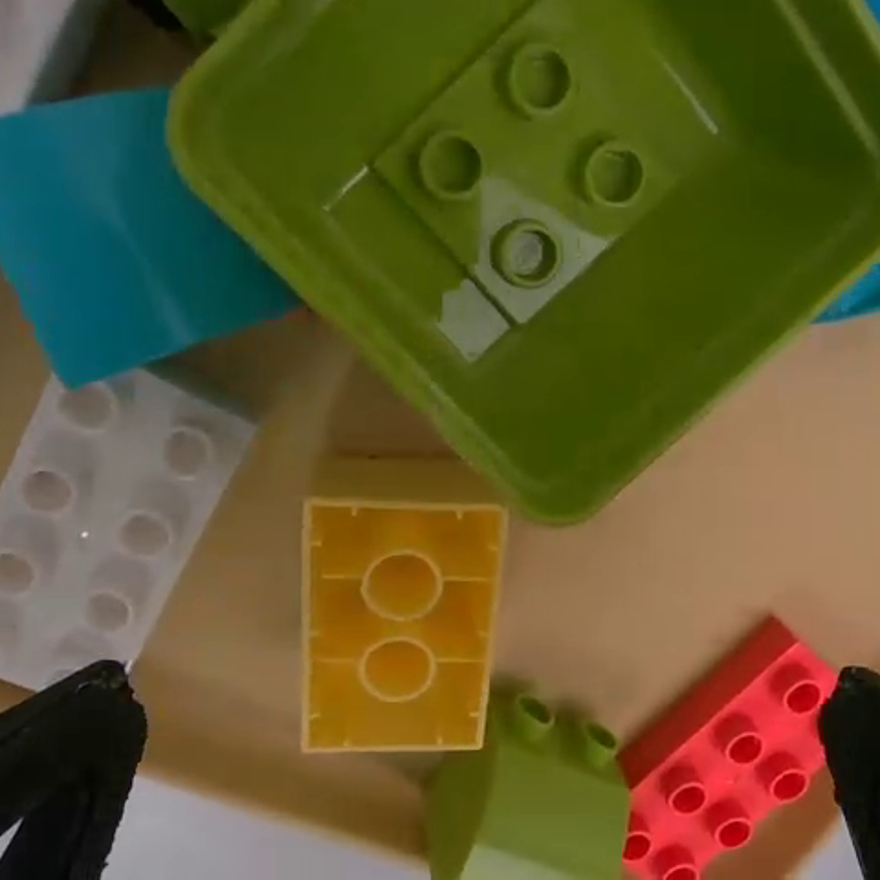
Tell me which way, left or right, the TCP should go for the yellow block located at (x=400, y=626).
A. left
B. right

A. left

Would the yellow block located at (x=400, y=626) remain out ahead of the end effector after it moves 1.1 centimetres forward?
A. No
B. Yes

B. Yes

